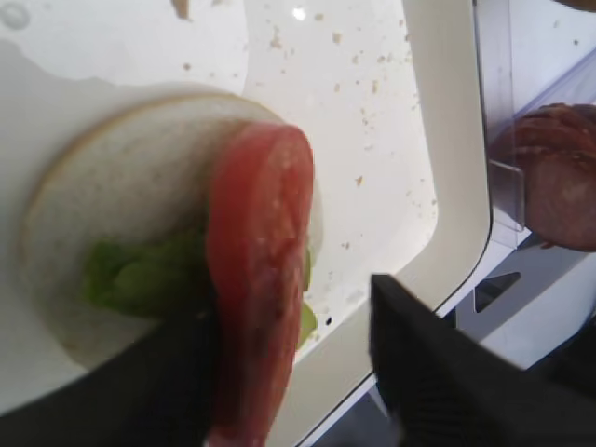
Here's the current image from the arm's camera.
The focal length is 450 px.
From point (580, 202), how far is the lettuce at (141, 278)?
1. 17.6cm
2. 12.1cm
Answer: 1
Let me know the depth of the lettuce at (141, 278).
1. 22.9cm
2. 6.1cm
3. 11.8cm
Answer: 3
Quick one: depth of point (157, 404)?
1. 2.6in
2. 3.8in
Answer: 1
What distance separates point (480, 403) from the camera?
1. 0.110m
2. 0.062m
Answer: 2
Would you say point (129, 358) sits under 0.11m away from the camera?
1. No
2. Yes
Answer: 2
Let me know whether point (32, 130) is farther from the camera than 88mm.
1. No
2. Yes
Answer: 2
